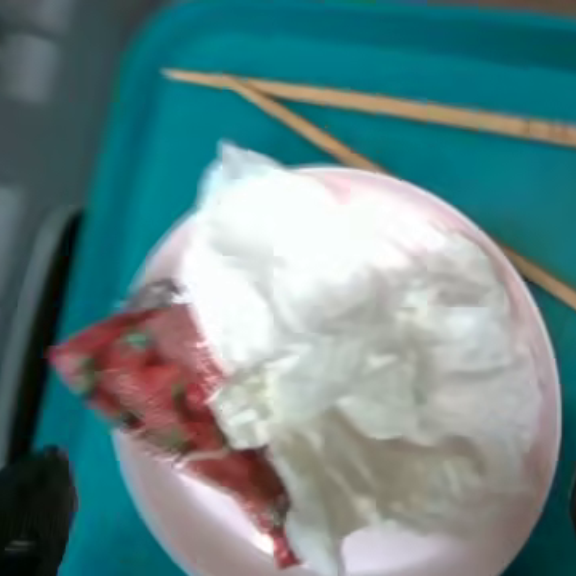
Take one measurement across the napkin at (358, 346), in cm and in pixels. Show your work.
True size ≈ 14.8 cm
Endpoints: (305, 172), (416, 531)
Size in pixels = √((416 − 305)² + (531 − 172)²) = 376 px
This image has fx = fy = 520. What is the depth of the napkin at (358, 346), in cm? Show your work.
Depth = focal length × true size / size in pixels = 520 × 14.8 / 376 = 20.5 cm
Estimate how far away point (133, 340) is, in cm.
21.2
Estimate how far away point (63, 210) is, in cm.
23.8
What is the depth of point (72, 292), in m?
0.249
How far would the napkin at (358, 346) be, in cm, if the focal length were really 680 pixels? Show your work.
Depth = focal length × true size / size in pixels = 680 × 14.8 / 376 = 26.8 cm
